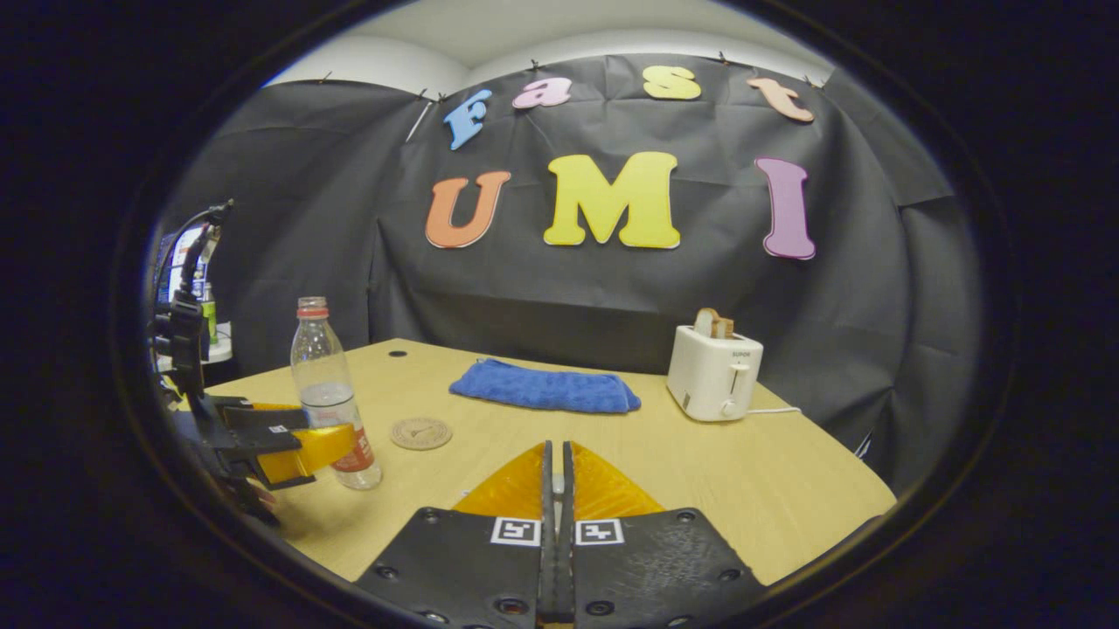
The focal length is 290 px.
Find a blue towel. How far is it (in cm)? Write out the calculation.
Location: (495, 381)
Edges: (462, 377), (639, 399)
Span in pixels = √((639 − 462)² + (399 − 377)²) = 178 px
Real span ≈ 35.4 cm
Depth = focal length × real span / span in pixels = 290 × 35.4 / 178 = 57.7 cm
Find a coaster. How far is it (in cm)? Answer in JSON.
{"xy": [421, 433], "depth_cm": 35.7}
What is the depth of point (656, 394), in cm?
59.0
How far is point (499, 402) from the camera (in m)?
0.506
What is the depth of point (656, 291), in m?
0.668
